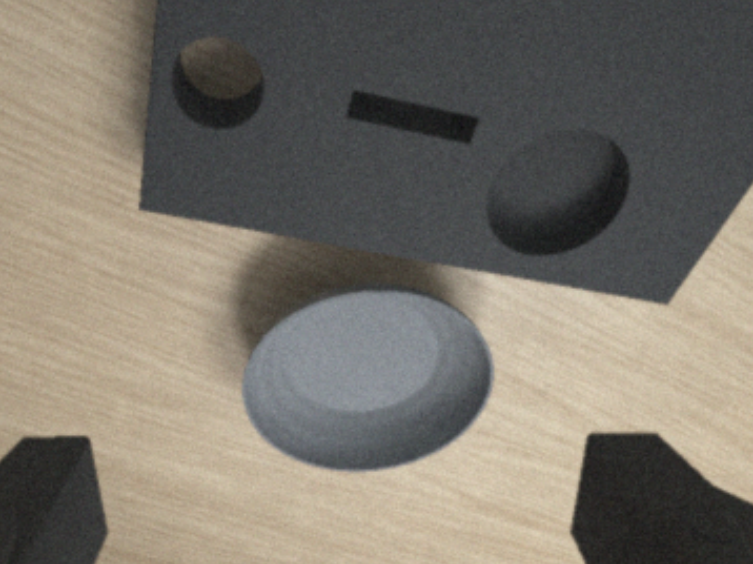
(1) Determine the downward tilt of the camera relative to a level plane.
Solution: 53 degrees
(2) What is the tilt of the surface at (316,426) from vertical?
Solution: 53 degrees
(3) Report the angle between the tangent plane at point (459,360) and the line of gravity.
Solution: 53 degrees
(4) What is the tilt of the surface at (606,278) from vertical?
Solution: 90 degrees
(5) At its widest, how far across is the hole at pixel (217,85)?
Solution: 1 in
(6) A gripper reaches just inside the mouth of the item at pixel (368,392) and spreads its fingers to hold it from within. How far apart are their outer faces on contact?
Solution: 4 in
